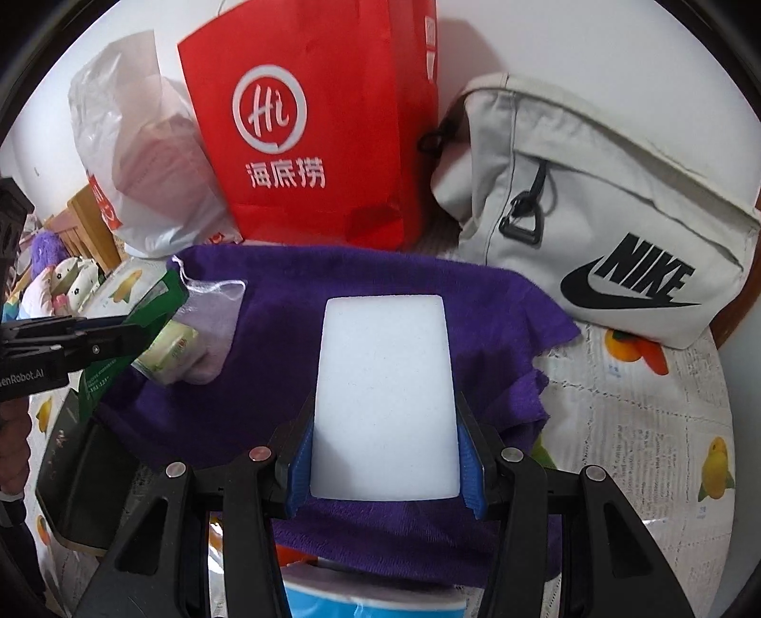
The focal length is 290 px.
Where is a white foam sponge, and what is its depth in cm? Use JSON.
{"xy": [384, 443], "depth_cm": 9.1}
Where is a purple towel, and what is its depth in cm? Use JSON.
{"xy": [503, 320], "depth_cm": 19.5}
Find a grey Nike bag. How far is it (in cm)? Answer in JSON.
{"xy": [556, 194], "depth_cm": 16.5}
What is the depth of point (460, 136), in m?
0.214
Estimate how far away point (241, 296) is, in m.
0.250
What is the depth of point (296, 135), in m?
0.198
